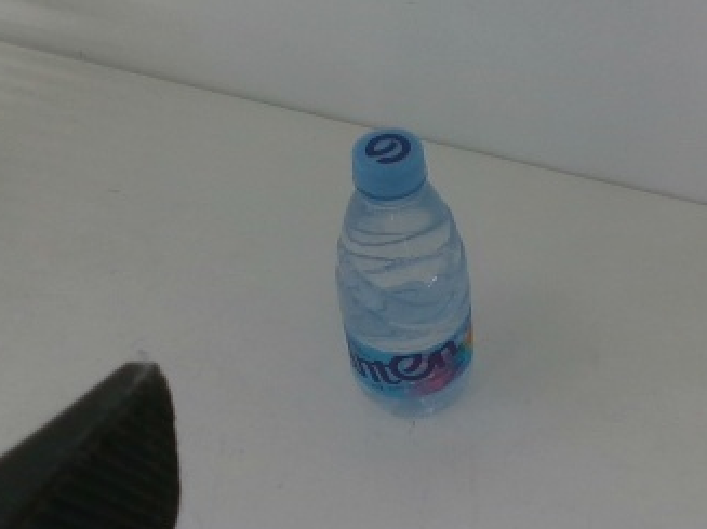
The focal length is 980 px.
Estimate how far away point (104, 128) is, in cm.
70.2
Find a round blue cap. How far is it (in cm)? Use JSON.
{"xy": [388, 173], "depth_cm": 40.9}
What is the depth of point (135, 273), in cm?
59.9
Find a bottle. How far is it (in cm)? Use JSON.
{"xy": [403, 260], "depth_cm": 43.7}
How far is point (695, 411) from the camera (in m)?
0.521
